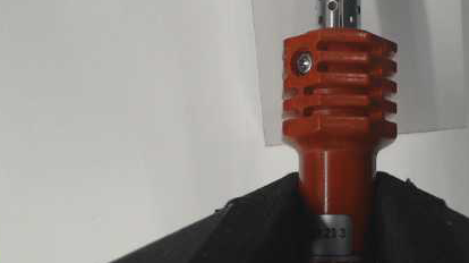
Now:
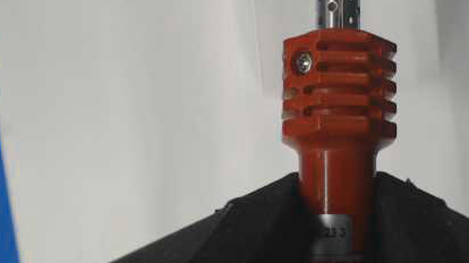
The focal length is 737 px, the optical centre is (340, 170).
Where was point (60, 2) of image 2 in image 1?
[38, 39]
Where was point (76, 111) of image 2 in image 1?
[58, 160]
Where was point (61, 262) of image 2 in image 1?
out of view
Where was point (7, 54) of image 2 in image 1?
out of view
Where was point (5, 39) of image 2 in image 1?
out of view
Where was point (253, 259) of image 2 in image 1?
on the gripper
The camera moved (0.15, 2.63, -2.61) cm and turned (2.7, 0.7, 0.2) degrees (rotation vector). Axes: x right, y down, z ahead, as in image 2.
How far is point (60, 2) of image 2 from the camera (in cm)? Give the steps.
Same point in image 1: (38, 39)
Lens distortion: small
With the camera's turn undone = (38, 39) rotated by (-2.7, -0.7, -0.2) degrees = (29, 75)
Shift in y = 75 - 2 = 73 px
Pixels from centre = 75 - 170 = -95 px
Depth = (focal length * move down - pixels from centre * move ahead) / shift = (737 * 2.63 - (-95) * (-2.61)) / 73 = (1938.31 - 247.95) / 73 = 1690.36 / 73 = 23.2 cm
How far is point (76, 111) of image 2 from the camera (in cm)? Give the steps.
Same point in image 1: (58, 160)
Lens distortion: small
With the camera's turn undone = (58, 160) rotated by (-2.7, -0.7, -0.2) degrees = (48, 196)
Shift in y = 196 - 111 = 85 px
Pixels from centre = 196 - 170 = 26 px
Depth = (focal length * move down - pixels from centre * move ahead) / shift = (737 * 2.63 - 26 * (-2.61)) / 85 = (1938.31 - (-67.86)) / 85 = 2006.17 / 85 = 23.6 cm
